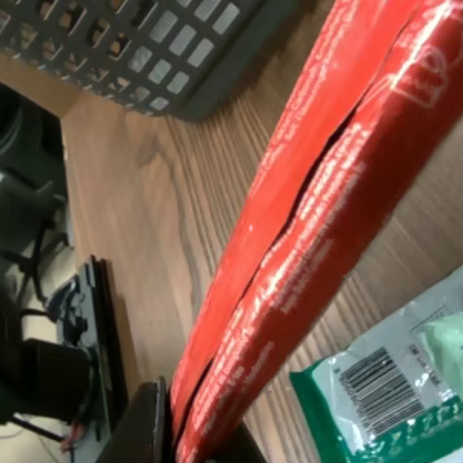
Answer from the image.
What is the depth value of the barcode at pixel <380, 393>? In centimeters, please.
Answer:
Roughly 25.1 centimeters.
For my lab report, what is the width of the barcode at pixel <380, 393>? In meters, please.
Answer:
Roughly 0.029 meters.
